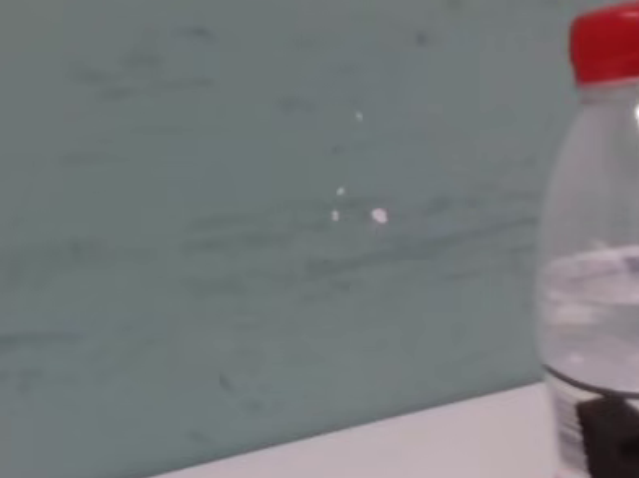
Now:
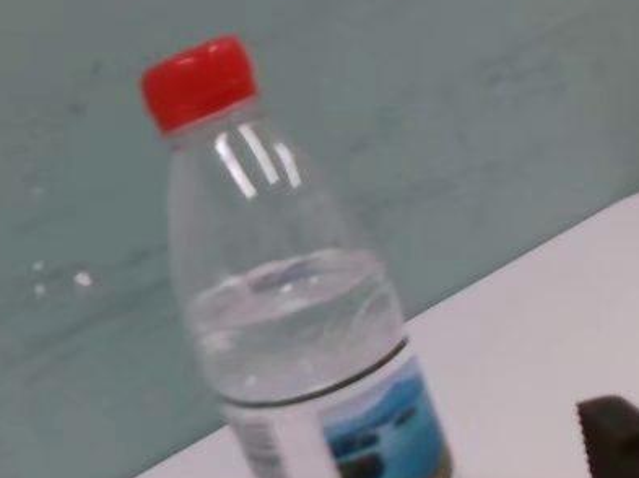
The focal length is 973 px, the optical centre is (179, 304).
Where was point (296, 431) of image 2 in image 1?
hidden
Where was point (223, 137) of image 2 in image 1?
out of view
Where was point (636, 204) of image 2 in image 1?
out of view
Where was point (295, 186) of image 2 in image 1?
out of view
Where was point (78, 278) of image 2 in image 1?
[375, 214]
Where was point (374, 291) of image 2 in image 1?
out of view
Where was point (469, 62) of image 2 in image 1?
out of view
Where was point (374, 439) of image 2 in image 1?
out of view
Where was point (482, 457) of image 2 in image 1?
out of view
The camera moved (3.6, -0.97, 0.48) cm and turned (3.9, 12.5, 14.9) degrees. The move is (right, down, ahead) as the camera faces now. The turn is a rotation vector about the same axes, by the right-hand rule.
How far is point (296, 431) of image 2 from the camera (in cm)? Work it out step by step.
Match in image 1: hidden, so can't triangulate
Estimated depth ≈ 28.2 cm
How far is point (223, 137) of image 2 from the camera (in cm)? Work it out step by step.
Match in image 1: out of view, so can't triangulate
Estimated depth ≈ 27.8 cm
